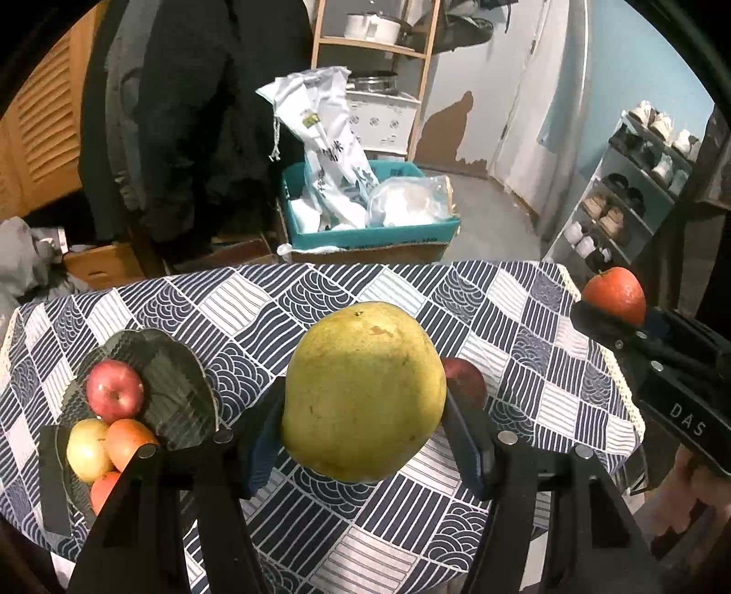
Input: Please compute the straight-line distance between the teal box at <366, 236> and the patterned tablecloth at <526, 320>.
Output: About 319 mm.
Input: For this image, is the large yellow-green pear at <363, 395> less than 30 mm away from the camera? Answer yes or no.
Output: No.
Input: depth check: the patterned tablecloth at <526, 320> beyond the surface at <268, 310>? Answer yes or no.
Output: Yes.
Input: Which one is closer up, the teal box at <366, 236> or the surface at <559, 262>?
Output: The teal box at <366, 236>.
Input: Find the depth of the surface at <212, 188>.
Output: About 505 mm.
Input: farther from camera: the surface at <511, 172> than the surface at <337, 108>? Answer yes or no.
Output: Yes.
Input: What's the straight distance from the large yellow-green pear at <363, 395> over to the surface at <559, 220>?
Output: About 1604 mm.
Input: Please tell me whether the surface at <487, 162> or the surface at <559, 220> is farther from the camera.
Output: The surface at <487, 162>.
